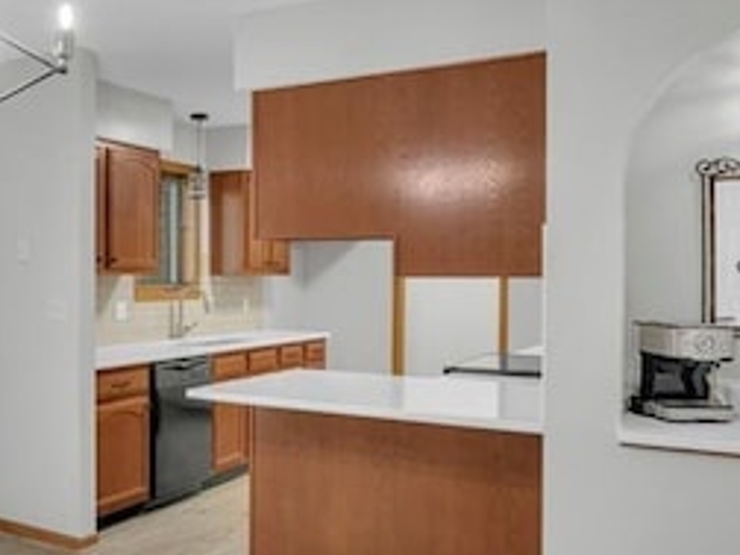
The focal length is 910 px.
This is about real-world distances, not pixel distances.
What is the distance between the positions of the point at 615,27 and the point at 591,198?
20.7 inches

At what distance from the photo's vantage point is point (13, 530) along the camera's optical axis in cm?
453

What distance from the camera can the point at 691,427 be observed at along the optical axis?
10.3 feet

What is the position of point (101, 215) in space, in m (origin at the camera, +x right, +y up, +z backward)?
(-1.59, 0.37, -5.18)

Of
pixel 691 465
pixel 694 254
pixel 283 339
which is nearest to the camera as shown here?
pixel 691 465

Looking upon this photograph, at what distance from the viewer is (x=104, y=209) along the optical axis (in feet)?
17.1

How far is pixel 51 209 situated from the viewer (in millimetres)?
4425

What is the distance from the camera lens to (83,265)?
14.4 ft

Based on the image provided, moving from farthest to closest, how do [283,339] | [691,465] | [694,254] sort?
[283,339] → [694,254] → [691,465]

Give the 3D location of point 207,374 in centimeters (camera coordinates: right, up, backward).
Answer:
(-102, -60, -556)

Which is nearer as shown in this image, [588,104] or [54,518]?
[588,104]

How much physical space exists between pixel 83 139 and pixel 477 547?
2621mm

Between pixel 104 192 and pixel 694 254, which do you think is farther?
pixel 104 192

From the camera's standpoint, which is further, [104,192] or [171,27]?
[104,192]

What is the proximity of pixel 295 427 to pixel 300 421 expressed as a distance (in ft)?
0.13

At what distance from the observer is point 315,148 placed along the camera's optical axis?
3.94 metres

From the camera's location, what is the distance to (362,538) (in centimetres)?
380

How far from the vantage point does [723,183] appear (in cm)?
400

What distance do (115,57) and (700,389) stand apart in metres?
3.13

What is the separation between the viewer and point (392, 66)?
12.4 feet

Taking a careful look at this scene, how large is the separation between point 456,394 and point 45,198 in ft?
7.33

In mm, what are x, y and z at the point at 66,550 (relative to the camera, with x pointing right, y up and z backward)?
(-1525, -1379, -4351)

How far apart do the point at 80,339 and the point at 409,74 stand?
6.65ft
